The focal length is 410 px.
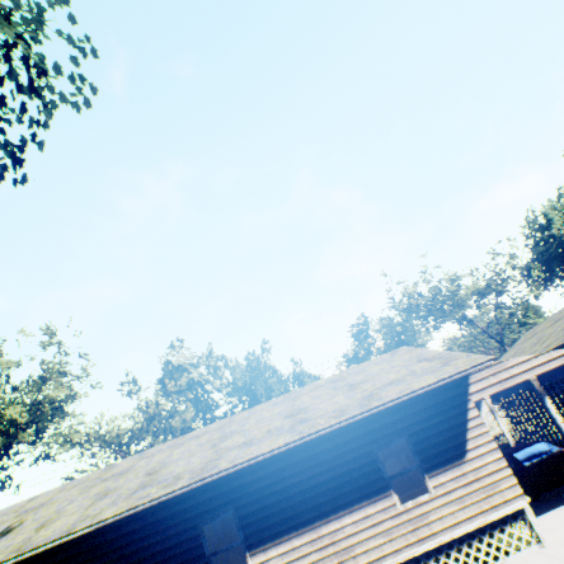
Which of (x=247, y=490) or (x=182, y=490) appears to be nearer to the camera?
(x=182, y=490)

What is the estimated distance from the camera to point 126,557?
1016cm

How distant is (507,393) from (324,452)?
12.3 m

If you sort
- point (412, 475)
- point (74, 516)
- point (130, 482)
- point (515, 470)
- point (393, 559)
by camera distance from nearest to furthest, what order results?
1. point (393, 559)
2. point (74, 516)
3. point (130, 482)
4. point (515, 470)
5. point (412, 475)

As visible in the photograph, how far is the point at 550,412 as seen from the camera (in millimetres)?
15307

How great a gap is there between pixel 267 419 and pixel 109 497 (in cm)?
501

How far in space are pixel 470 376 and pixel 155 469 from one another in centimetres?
984

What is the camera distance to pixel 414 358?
13.8 m

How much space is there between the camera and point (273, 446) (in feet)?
32.5

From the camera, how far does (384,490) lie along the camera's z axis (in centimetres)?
1031

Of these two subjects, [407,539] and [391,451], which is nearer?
[407,539]

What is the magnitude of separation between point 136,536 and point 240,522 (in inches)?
108

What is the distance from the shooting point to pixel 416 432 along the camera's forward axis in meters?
10.9

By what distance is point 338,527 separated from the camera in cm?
1004

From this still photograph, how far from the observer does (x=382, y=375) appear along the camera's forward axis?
43.0 feet

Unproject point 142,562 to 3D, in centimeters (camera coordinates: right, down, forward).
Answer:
(-354, 722, 1008)

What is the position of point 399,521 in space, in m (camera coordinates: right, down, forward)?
(3.02, 6.17, 9.99)

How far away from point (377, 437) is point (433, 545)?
2802 millimetres

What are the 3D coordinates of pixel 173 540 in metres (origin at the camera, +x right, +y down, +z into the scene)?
(-2.80, 6.76, 10.23)

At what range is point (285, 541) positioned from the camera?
1000 cm

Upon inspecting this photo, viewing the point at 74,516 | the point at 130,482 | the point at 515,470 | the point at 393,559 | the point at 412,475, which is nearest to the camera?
the point at 393,559

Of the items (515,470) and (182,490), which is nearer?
(182,490)

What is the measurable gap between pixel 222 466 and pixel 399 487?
12824 mm
